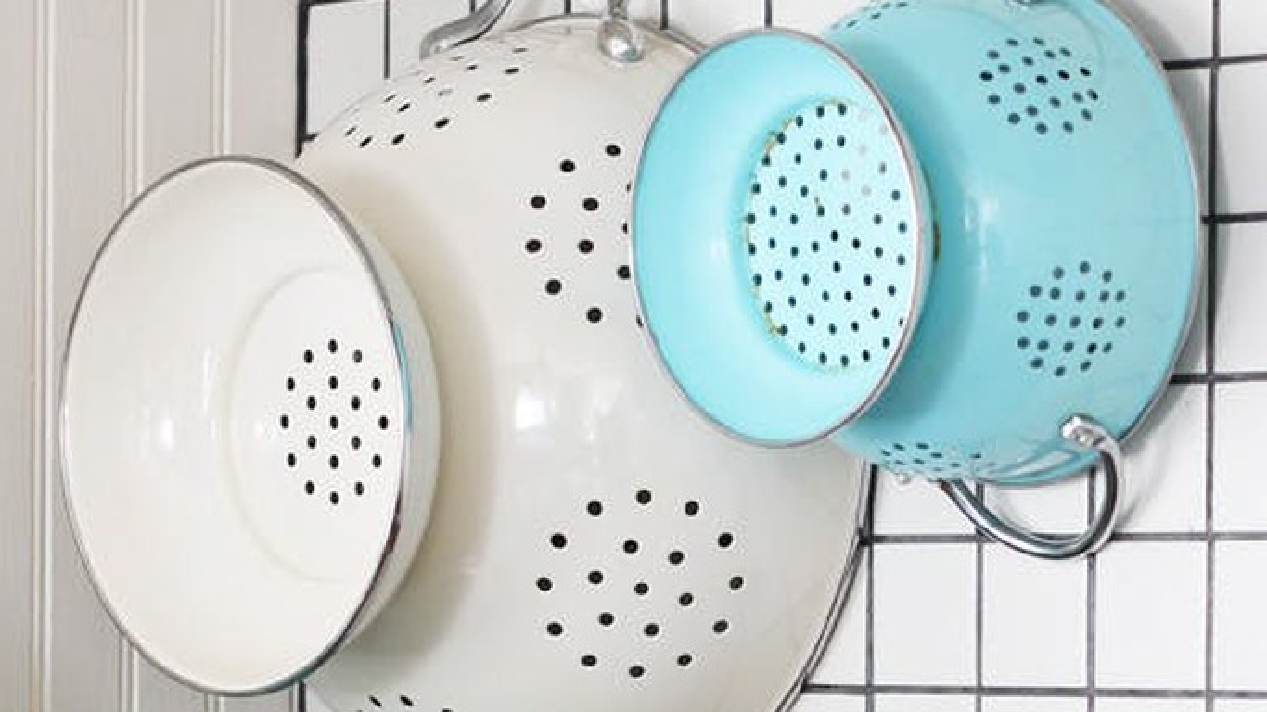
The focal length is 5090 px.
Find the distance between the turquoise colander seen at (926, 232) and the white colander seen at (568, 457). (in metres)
approximately 0.18 meters
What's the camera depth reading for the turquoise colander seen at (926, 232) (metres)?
approximately 1.51 meters
